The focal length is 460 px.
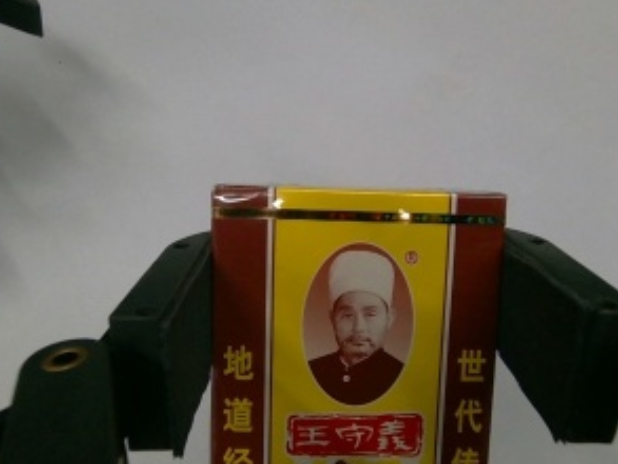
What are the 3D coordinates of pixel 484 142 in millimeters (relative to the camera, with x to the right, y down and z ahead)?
(95, -49, 247)

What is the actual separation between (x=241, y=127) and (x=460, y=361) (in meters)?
0.201

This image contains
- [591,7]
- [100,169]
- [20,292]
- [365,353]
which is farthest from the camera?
[591,7]

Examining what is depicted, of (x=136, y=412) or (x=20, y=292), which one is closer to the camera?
(x=136, y=412)

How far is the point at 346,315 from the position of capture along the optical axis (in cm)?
9.3

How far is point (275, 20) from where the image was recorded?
30.3 centimetres

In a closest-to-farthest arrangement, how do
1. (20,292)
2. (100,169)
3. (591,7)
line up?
(20,292) < (100,169) < (591,7)

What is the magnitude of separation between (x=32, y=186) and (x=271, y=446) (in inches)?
8.78

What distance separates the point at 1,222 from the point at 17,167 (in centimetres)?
3.5

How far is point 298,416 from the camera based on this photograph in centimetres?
9.4

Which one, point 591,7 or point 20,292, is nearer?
point 20,292

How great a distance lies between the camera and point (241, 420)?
0.094m

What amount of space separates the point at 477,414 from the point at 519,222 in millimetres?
151

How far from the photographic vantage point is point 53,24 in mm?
314

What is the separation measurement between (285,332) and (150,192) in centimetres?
17.6

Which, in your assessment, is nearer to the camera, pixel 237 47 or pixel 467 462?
pixel 467 462

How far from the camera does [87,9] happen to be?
320 millimetres

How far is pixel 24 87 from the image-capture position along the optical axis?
287 millimetres

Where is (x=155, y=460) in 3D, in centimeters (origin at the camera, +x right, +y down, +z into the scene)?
(-6.2, 9.2, 18.3)

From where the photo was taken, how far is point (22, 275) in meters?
0.226

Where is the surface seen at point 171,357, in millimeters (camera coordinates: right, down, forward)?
(-21, 19, 70)

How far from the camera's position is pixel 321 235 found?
9.1cm

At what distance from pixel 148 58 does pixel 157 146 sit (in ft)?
0.243
